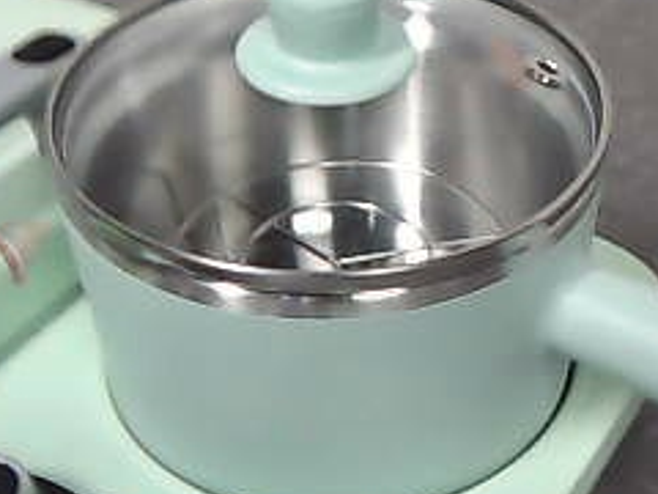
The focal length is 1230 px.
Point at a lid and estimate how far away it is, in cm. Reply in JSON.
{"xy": [253, 166], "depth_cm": 40.1}
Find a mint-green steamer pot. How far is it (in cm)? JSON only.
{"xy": [327, 163], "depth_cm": 40.2}
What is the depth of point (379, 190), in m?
0.406
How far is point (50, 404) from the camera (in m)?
0.393
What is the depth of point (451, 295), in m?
0.310
